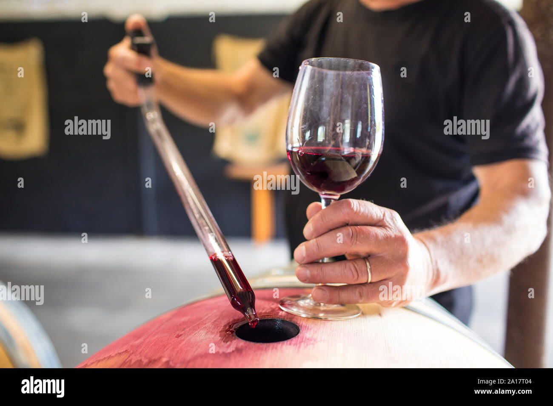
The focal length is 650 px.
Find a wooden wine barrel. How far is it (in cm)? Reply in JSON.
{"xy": [309, 346], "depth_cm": 54.8}
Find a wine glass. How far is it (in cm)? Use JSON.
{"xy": [334, 143], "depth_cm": 59.6}
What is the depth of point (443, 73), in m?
0.884
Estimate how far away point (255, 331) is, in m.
0.581
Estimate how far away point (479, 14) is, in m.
0.855
